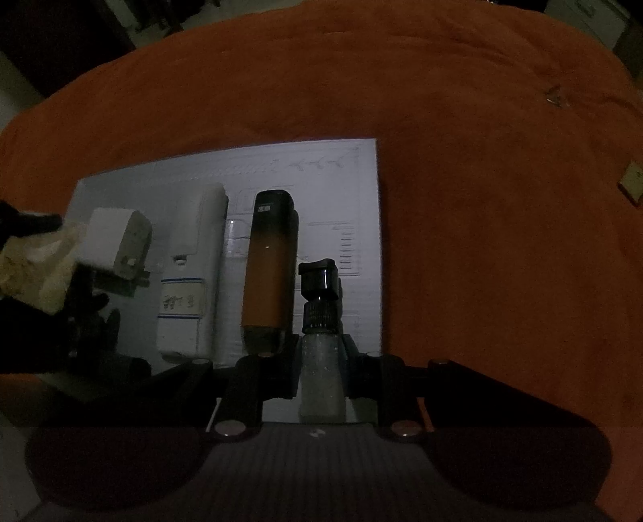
The camera is separated from the surface at (207,127) by 28.8 centimeters.
distance from the surface at (533,385) to the surface at (107,478) is roughly 26.7 centimeters
From where the picture was taken, the surface at (533,385) is about 19.0 centimeters away.
Looking at the surface at (415,70) and the surface at (169,343), the one further back is the surface at (415,70).
Measured in 3D, the distance from the surface at (207,127) to the surface at (169,343) is 24.1 centimeters.
